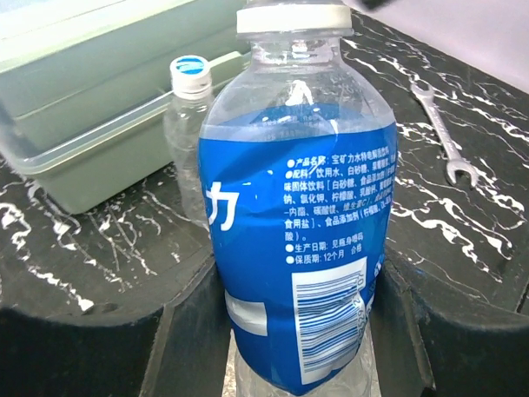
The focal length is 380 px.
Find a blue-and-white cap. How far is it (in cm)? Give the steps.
Position in the image: (189, 67)
Edge pixels: (189, 55), (193, 98)
Span in the image = √((193 − 189)² + (98 − 55)²) = 43 px
Actual span ≈ 3.5 cm
Depth = focal length × actual span ÷ span in the image = 380 × 3.5 ÷ 43 = 30.9 cm
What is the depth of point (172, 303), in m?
0.08
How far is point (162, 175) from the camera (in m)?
0.49
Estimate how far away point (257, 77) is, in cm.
9.6
